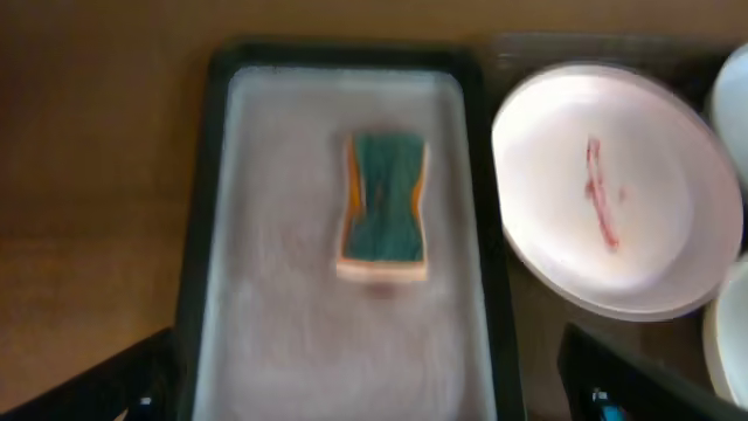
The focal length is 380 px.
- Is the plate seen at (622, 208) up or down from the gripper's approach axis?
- Down.
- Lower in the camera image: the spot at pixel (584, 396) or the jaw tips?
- The spot at pixel (584, 396).
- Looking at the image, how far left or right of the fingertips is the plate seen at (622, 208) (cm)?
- Right: 18.5 centimetres.
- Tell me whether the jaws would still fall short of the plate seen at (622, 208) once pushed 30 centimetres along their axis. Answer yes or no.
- No.
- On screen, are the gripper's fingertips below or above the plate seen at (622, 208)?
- Below.
